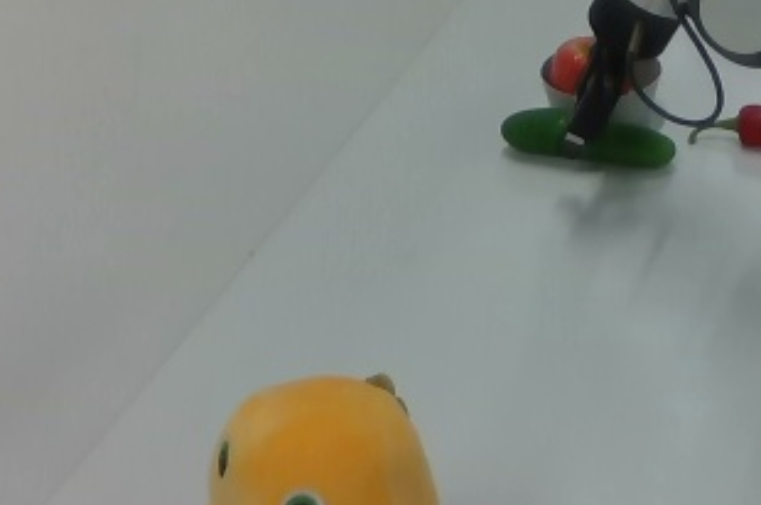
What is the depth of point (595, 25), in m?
1.263
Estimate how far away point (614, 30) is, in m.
1.248
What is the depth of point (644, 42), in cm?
124.7
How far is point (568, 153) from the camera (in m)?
1.326
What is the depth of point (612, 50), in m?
1.260
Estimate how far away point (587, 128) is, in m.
1.283
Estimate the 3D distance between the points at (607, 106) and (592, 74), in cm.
5.1
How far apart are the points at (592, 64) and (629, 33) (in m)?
0.058
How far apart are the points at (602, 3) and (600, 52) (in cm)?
5.2
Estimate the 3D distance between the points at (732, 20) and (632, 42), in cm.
18.1
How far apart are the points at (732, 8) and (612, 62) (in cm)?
20.6
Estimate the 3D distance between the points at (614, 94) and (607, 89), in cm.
0.7
